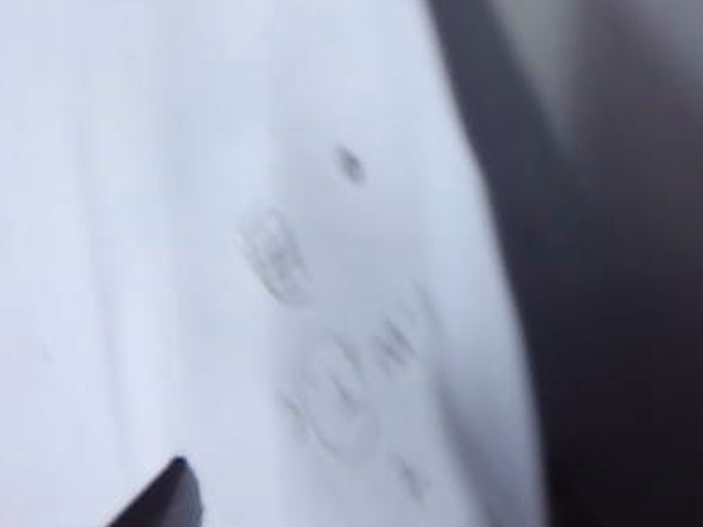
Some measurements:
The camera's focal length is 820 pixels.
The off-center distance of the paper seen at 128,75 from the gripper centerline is 4.4cm to the left.
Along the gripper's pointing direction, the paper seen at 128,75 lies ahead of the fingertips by 5.7cm.
